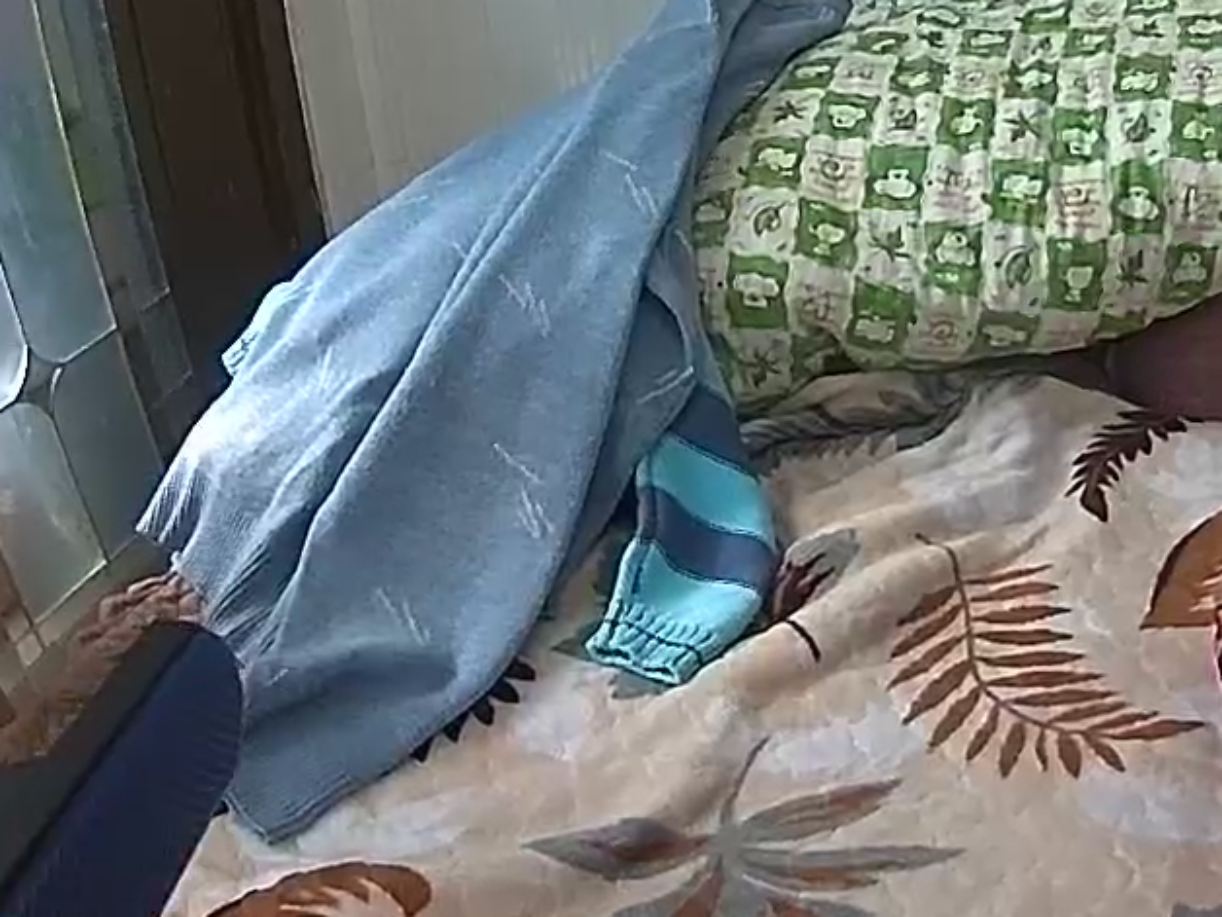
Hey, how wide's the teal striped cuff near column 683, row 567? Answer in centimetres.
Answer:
8.5 centimetres
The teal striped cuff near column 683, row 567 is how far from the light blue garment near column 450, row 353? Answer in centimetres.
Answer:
17.7 centimetres
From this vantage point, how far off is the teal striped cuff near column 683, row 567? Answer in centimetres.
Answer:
63.5 centimetres
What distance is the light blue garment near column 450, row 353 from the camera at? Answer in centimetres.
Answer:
66.0 centimetres
